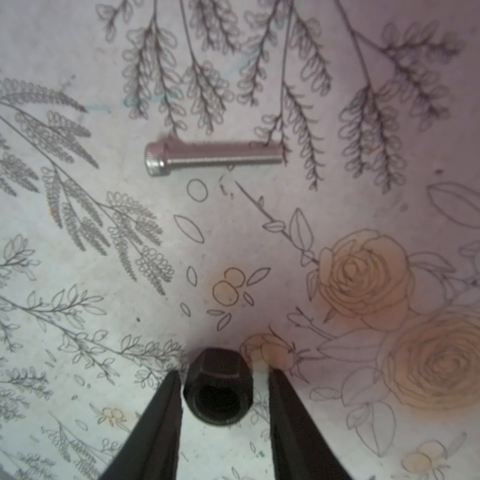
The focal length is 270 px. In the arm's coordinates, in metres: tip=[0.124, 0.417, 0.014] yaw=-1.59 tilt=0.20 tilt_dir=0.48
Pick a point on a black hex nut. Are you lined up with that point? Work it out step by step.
Black hex nut: at (217, 392)
Spot straight below the gripper: (226, 389)
Gap right in the image ≈ -0.003 m
Gap up in the image ≈ 0.004 m
Image right, in the arm's axes = (cos(yaw), sin(yaw)) = (cos(-1.59), sin(-1.59)) = (-0.019, -1.000)
Image up, in the arm's axes = (-sin(yaw), cos(yaw)) = (1.000, -0.019)
Move = gap right × image right + gap up × image up = -0.003 × (-0.019, -1.000) + 0.004 × (1.000, -0.019) = (0.004, 0.003) m
Target = tip + move = (0.124, 0.417) + (0.004, 0.003) = (0.128, 0.420) m
Distance to move = √(0.004² + 0.003²) = 0.005 m
Lined up (within 0.02 m)? 0.005 < 0.02, so yes
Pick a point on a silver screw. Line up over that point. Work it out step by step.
Silver screw: at (212, 155)
Spot straight below the gripper: (226, 389)
Gap right in the image ≈ -0.004 m
Gap up in the image ≈ 0.074 m
Image right, in the arm's axes = (cos(yaw), sin(yaw)) = (cos(-1.59), sin(-1.59)) = (-0.019, -1.000)
Image up, in the arm's axes = (-sin(yaw), cos(yaw)) = (1.000, -0.019)
Move = gap right × image right + gap up × image up = -0.004 × (-0.019, -1.000) + 0.074 × (1.000, -0.019) = (0.074, 0.003) m
Target = tip + move = (0.124, 0.417) + (0.074, 0.003) = (0.198, 0.420) m
Distance to move = √(0.074² + 0.003²) = 0.074 m
Lined up before the move (within 0.02 m)? 0.074 ≥ 0.02, so no
